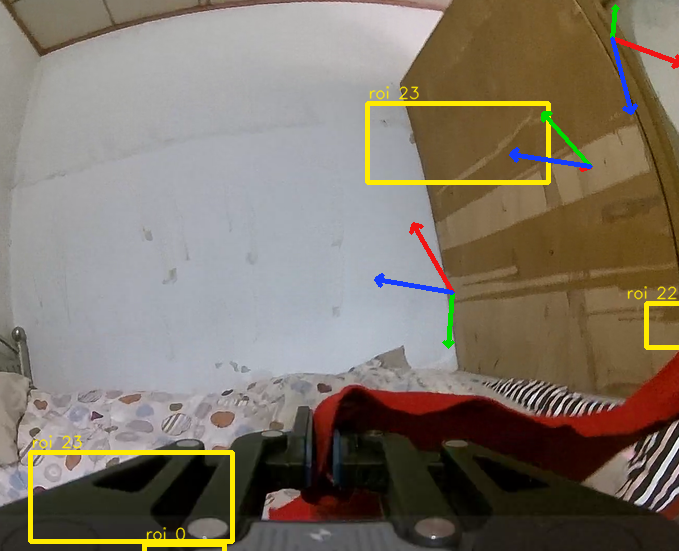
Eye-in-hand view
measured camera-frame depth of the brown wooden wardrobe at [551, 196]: 3.6 ft
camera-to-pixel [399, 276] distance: 6.2 ft
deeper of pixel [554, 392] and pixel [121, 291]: pixel [121, 291]
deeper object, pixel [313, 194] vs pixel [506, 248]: pixel [313, 194]
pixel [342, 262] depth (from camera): 6.0 ft
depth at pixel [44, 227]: 5.2 ft
